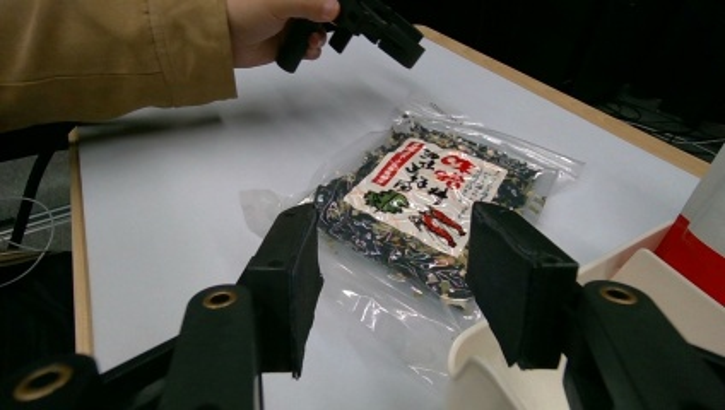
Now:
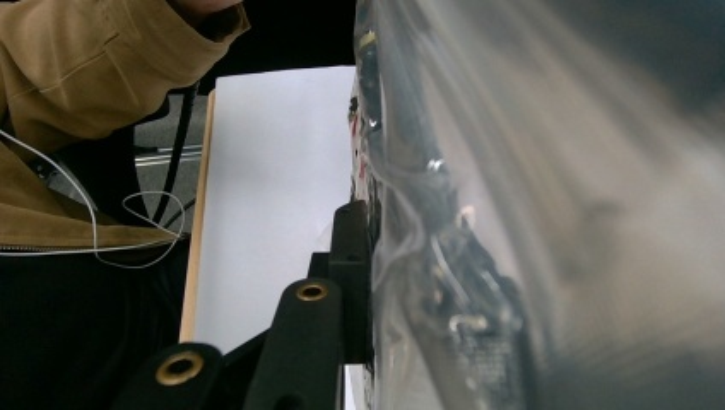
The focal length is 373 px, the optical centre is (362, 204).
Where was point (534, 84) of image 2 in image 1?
out of view
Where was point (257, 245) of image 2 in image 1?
[152, 202]
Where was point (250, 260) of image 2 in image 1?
[147, 216]
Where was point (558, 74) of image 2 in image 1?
out of view
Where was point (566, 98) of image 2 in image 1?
out of view
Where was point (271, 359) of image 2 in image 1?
on the gripper
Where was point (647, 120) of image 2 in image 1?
out of view
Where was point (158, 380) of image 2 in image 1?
on the gripper
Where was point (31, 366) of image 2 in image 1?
out of view
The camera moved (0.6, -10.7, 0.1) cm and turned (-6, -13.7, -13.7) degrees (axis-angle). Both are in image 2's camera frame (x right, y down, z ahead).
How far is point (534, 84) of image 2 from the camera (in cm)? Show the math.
Same point in image 1: out of view, so can't triangulate
Depth by eye ~ 25.8 cm
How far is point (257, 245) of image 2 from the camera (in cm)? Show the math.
Same point in image 1: (152, 202)
Lens distortion: small
With the camera's turn undone = (152, 202) rotated by (6, 13.7, 13.7) degrees = (265, 129)
Shift in y = 129 - 245 = -116 px
Pixels from centre = 129 - 204 = -75 px
Depth = (focal length * move down - pixels from centre * move ahead) / shift = (373 * (-10.7) - (-75) * 0.1) / (-116) = (-3991.1 - (-7.5)) / (-116) = -3983.6 / (-116) = 34.3 cm
